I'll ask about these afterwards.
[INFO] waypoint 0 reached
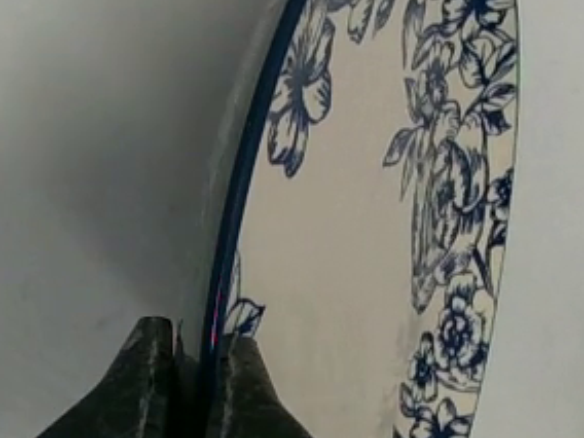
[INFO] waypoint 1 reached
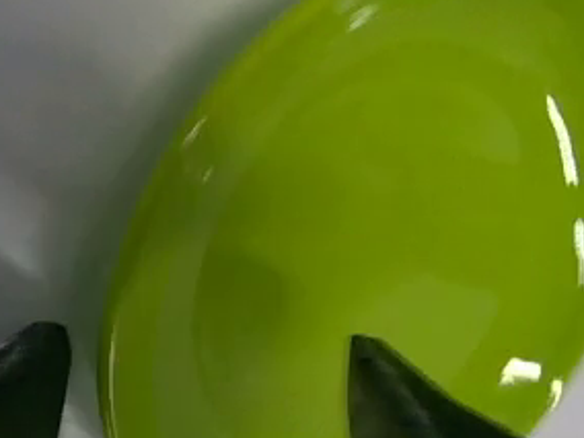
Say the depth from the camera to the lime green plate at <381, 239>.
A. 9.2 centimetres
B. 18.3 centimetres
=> B.
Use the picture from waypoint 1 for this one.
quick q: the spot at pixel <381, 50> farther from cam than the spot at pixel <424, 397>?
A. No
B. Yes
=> B.
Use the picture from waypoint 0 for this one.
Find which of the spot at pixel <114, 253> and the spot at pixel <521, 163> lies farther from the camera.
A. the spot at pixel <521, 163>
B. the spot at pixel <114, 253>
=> A.
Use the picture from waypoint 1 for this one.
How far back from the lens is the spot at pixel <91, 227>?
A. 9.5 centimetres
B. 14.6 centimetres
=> B.
